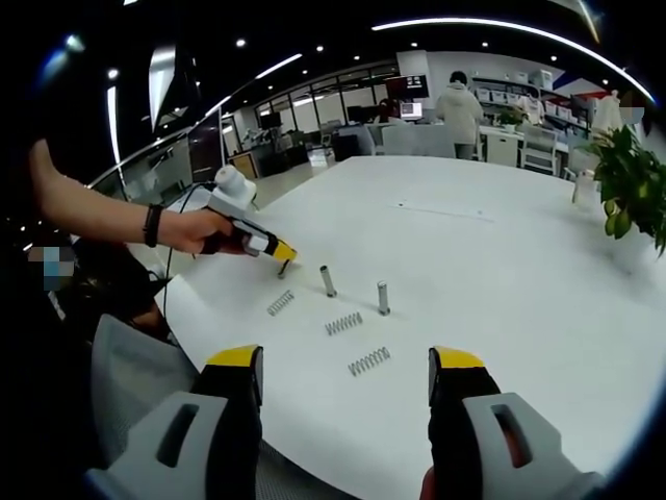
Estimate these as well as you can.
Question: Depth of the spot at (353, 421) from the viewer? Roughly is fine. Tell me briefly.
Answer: Close to 190 mm.

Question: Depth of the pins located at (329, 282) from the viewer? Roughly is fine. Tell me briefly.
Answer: Close to 337 mm.

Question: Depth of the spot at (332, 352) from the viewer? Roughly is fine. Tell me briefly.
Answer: Close to 270 mm.

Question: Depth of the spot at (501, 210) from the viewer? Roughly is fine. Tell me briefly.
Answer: Close to 467 mm.

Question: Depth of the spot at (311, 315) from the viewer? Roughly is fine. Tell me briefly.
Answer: Close to 330 mm.

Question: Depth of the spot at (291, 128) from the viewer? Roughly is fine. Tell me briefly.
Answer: Close to 5237 mm.

